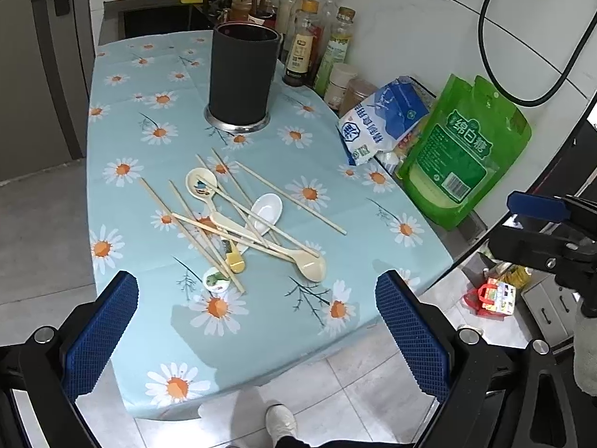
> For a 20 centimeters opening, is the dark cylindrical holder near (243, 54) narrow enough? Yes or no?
Yes.
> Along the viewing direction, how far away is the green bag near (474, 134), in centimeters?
The estimated depth of the green bag near (474, 134) from the camera is 33.8 centimeters.
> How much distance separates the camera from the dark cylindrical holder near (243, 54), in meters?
The dark cylindrical holder near (243, 54) appears at a camera distance of 0.394 meters.
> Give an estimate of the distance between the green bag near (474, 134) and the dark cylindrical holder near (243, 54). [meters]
The distance of the green bag near (474, 134) from the dark cylindrical holder near (243, 54) is about 0.356 meters.
